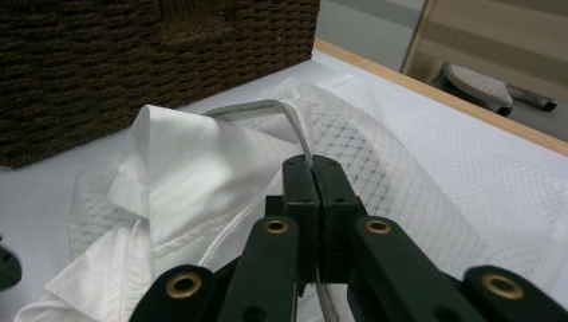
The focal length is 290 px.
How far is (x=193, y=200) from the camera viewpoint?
0.510ft

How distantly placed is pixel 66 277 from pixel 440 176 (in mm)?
279

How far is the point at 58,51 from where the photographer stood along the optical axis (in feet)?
0.685

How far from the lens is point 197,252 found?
148 mm

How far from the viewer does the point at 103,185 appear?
221mm

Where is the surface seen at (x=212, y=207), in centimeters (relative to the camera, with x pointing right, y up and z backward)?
(-3.9, -2.5, -15.8)

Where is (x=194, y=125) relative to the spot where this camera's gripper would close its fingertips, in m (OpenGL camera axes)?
(-0.058, 0.026, -0.049)

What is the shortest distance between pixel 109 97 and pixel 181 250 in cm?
17.6

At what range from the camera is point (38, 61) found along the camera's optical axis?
0.203 metres

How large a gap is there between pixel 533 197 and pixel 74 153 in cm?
39.9

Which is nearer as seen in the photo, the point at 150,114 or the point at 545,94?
the point at 150,114

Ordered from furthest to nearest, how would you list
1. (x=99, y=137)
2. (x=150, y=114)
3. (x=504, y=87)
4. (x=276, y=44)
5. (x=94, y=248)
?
1. (x=504, y=87)
2. (x=276, y=44)
3. (x=99, y=137)
4. (x=94, y=248)
5. (x=150, y=114)

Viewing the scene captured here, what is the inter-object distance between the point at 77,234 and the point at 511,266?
0.295 metres

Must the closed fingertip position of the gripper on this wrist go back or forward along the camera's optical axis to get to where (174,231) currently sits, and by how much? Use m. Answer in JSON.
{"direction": "forward", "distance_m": 0.035}

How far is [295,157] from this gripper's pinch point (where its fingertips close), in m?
0.012

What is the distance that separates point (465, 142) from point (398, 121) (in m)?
0.071

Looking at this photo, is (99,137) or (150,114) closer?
(150,114)

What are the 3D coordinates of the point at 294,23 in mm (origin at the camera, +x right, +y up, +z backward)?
(14, 173, -367)

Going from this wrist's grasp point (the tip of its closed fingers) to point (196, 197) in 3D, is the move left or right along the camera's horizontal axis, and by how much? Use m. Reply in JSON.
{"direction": "left", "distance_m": 0.056}

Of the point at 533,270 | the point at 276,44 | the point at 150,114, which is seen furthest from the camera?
the point at 276,44

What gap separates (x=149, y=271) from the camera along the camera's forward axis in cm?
16.6

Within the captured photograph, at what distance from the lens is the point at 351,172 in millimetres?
183

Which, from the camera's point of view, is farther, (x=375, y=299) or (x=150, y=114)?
(x=150, y=114)

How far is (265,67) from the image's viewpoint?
0.370 meters

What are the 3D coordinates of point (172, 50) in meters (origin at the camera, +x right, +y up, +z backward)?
(-0.103, 0.103, -0.270)

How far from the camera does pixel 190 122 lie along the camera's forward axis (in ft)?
0.529

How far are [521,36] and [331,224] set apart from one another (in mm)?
1382
